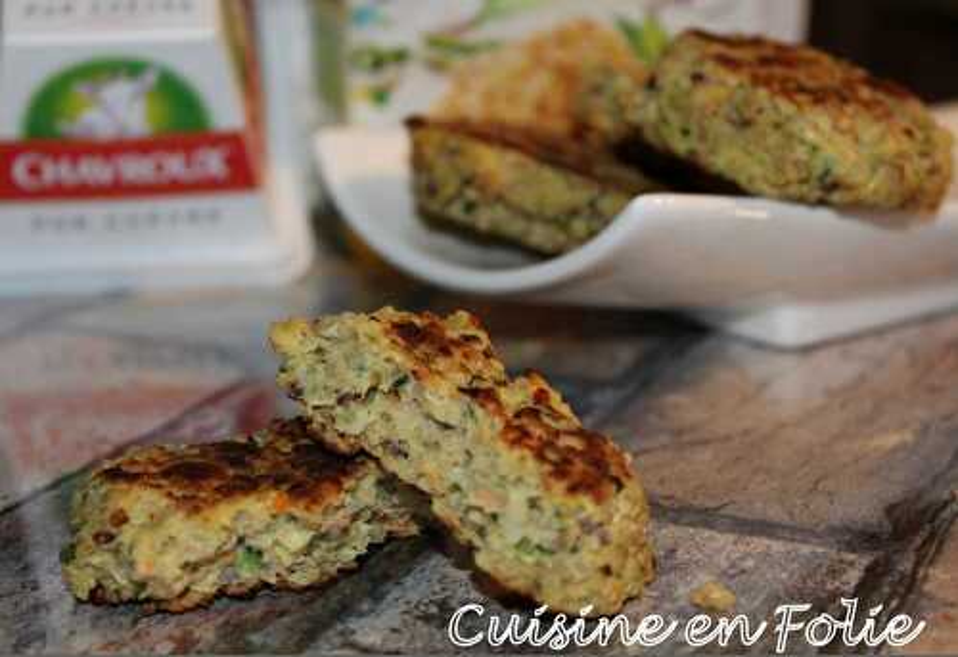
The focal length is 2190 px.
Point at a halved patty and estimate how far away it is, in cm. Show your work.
Pixel: (478, 451)
Edge pixels: (290, 320), (650, 577)
Size in pixels = sqrt((650 - 290)**2 + (577 - 320)**2) = 442 px
Physical size ~ 7.2 cm
Depth = focal length * physical size / size in pixels = 2190 * 7.2 / 442 = 35.7 cm
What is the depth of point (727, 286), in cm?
45.3
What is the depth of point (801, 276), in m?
0.457
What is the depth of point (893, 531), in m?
0.384
